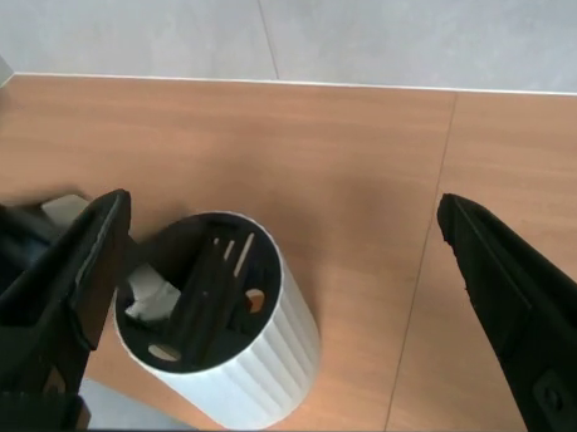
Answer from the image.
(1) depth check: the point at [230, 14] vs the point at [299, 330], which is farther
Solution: the point at [230, 14]
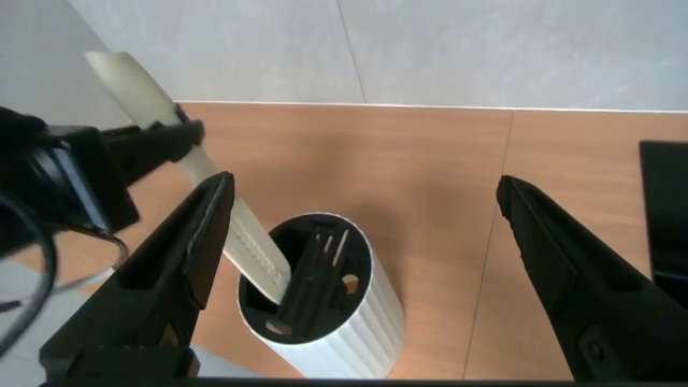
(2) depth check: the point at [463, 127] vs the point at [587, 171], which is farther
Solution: the point at [463, 127]
